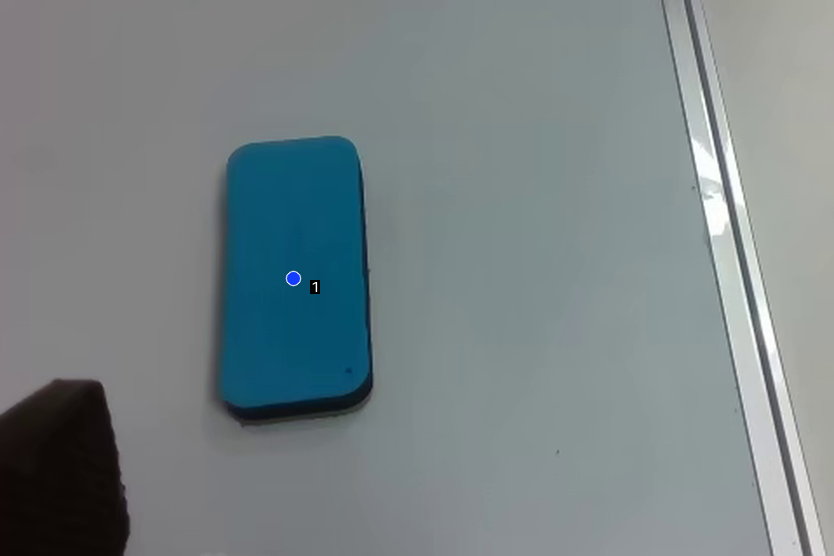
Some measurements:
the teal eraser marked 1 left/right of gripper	Left
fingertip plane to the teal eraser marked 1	24.6 centimetres
